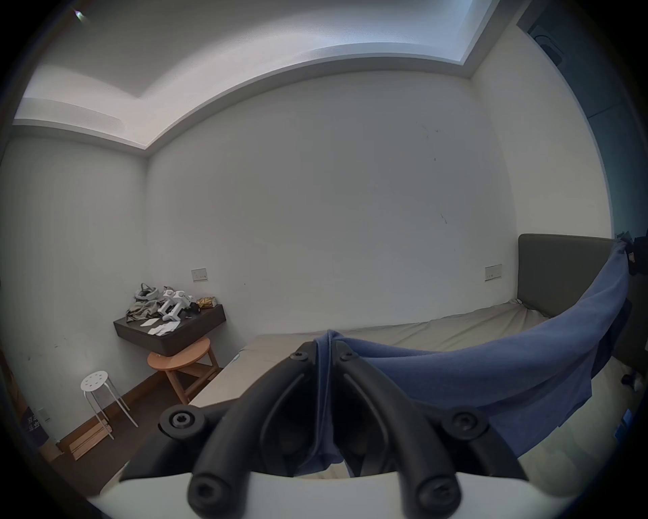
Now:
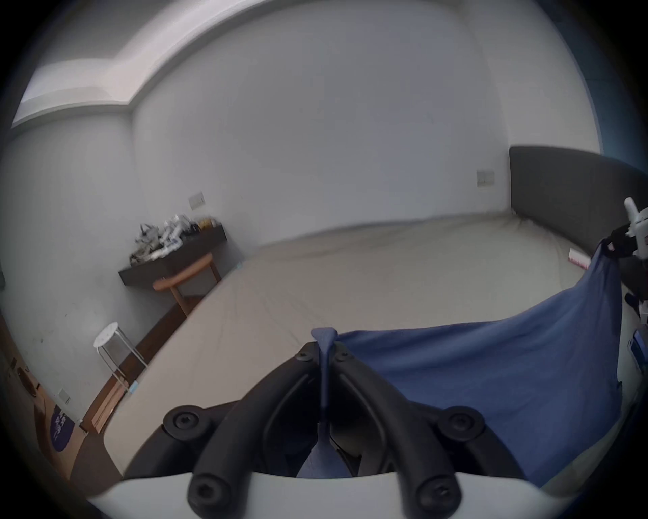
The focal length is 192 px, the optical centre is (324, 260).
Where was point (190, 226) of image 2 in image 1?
[190, 304]
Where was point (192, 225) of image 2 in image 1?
[192, 303]
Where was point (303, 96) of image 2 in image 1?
[315, 187]
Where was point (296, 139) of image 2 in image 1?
[304, 235]
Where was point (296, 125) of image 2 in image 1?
[305, 219]
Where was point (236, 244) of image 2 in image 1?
[235, 328]
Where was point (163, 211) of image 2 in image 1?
[165, 277]
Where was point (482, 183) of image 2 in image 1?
[490, 278]
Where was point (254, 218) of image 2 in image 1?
[256, 308]
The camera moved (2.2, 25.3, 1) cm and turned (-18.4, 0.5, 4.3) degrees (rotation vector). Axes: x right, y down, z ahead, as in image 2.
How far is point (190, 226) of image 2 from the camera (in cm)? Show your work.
Match in image 1: (190, 304)
Lens distortion: too large to triangulate
Estimated depth ≈ 111.3 cm
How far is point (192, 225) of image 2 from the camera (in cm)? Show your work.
Match in image 1: (192, 303)
Lens distortion: too large to triangulate
Estimated depth ≈ 112.5 cm
